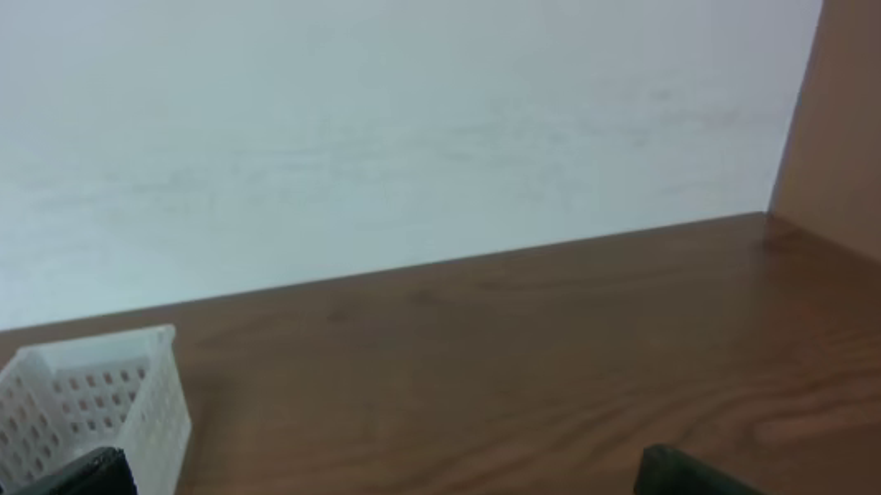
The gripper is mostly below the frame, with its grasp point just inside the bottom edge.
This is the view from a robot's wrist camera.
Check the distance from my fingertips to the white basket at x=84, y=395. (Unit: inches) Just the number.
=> 15.7
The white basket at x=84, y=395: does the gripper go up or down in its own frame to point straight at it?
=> down
